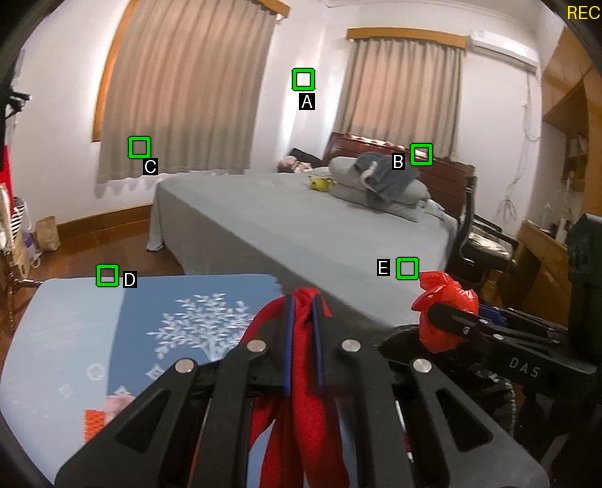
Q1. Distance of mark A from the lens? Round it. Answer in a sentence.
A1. It's about 2.6 meters away.

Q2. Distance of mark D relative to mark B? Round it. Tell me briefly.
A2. Around 2.9 meters, point to point.

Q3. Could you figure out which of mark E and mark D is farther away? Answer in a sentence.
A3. That would be mark D.

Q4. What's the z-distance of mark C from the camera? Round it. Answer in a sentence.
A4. Its depth is about 1.4 meters.

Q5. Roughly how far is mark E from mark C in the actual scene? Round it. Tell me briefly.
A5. Just about 2.1 meters.

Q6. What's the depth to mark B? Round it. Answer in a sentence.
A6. I'd say 2.1 meters.

